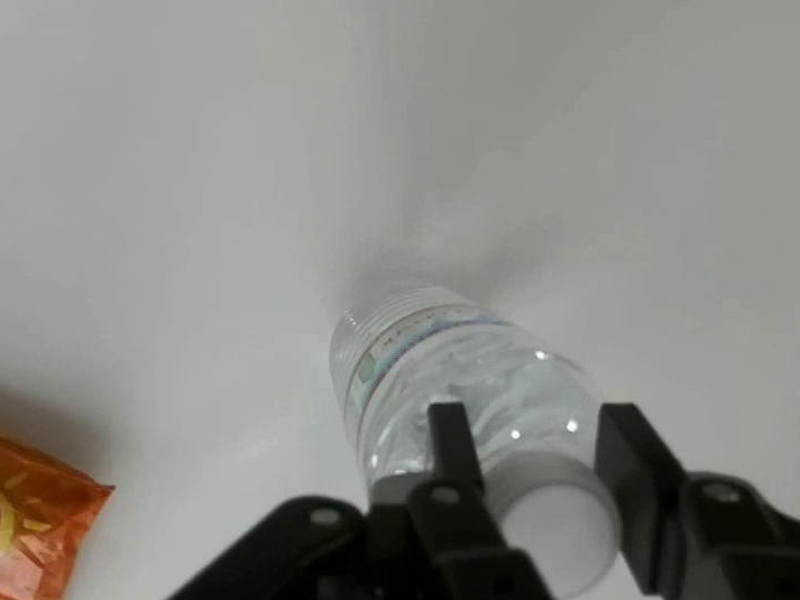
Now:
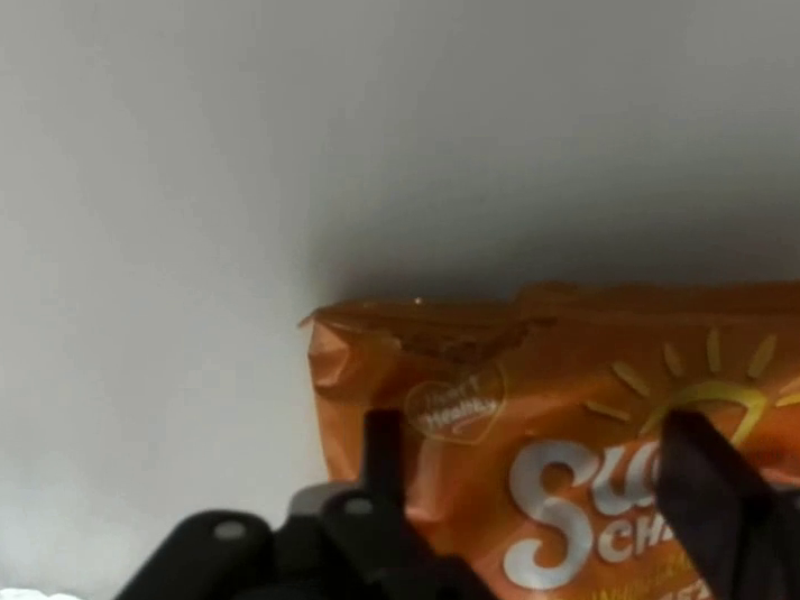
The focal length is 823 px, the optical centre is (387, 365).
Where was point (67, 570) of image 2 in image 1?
out of view
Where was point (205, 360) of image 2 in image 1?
out of view
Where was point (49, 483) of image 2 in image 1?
out of view
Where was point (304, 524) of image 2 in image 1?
on the gripper
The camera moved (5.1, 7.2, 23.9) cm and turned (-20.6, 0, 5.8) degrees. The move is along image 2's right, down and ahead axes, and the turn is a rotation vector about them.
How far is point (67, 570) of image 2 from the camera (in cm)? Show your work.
In image 1: out of view, so can't triangulate
Depth ≈ 20.5 cm
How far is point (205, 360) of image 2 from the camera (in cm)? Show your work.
In image 1: out of view, so can't triangulate
Depth ≈ 18.6 cm
